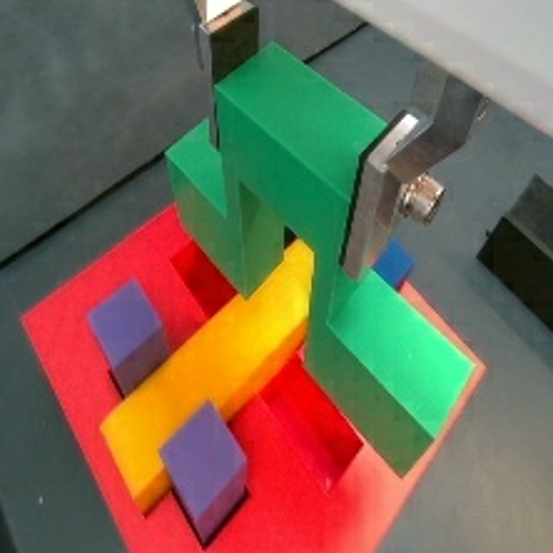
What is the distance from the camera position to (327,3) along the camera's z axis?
50.4cm

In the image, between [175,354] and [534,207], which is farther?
[534,207]

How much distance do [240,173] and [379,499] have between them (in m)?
0.169

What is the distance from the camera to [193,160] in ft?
0.704

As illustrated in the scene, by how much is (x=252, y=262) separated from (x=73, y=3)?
0.924ft

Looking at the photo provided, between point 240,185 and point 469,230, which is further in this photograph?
point 469,230

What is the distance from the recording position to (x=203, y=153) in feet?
0.714

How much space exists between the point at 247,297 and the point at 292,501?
9.3 centimetres

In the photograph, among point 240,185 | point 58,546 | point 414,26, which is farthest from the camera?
point 58,546

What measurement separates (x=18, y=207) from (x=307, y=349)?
29.0 centimetres

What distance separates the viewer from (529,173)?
1.479ft

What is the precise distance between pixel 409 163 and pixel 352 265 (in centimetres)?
3.8

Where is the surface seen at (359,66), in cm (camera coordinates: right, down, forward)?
(11.1, -20.9, 51.3)

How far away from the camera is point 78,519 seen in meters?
0.261

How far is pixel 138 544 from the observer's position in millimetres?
210

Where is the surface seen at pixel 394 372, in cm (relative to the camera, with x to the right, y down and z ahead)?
(4.9, 3.0, 16.2)

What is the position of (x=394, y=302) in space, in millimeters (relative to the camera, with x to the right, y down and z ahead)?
(53, 9, 177)

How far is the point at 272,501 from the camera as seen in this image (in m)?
0.229

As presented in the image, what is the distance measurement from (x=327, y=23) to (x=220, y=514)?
46.8cm

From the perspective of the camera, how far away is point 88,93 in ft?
1.175

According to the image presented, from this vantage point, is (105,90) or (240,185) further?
(105,90)

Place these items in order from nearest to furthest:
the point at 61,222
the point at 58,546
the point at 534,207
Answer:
1. the point at 58,546
2. the point at 61,222
3. the point at 534,207

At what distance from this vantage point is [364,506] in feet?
0.763
